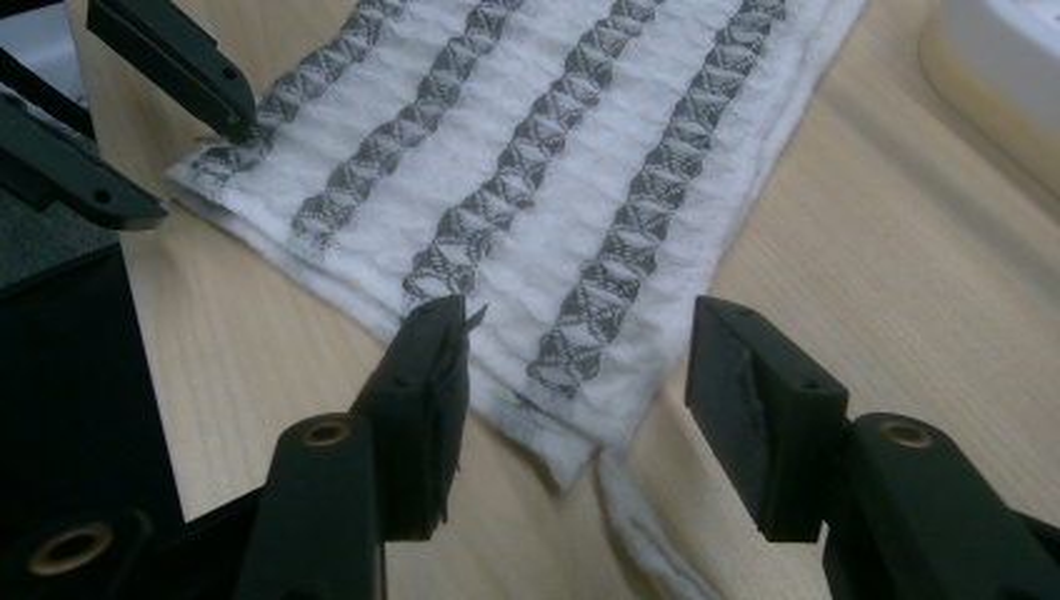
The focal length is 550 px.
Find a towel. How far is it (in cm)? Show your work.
Position in the image: (563, 161)
Edge pixels: (187, 157), (709, 285)
Size in the image = sqrt((709 - 187)**2 + (285 - 157)**2) = 537 px
Actual size ~ 14.3 cm
Depth = focal length * actual size / size in the image = 550 * 14.3 / 537 = 14.6 cm
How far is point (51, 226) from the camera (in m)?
0.917
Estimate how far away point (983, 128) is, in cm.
15.0
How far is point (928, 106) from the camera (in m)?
0.155
